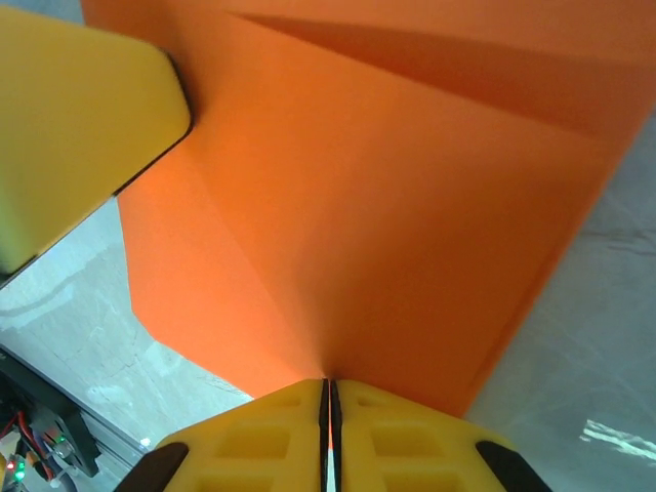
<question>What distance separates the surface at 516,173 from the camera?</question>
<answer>5.1 cm.</answer>
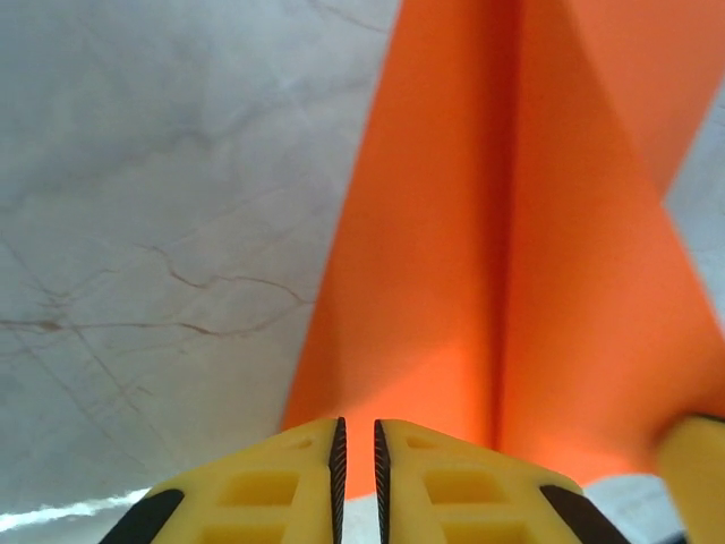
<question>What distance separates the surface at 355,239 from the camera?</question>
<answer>8.7 cm.</answer>
